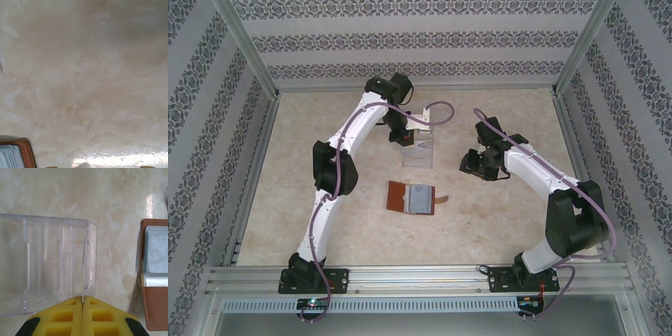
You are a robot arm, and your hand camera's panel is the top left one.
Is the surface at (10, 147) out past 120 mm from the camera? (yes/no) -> Yes.
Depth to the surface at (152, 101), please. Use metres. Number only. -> 0.153
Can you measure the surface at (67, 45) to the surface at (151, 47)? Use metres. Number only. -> 0.066
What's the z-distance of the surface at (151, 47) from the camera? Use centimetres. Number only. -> 14.6
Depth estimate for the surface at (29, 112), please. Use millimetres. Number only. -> 200
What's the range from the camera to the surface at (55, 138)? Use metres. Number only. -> 0.194
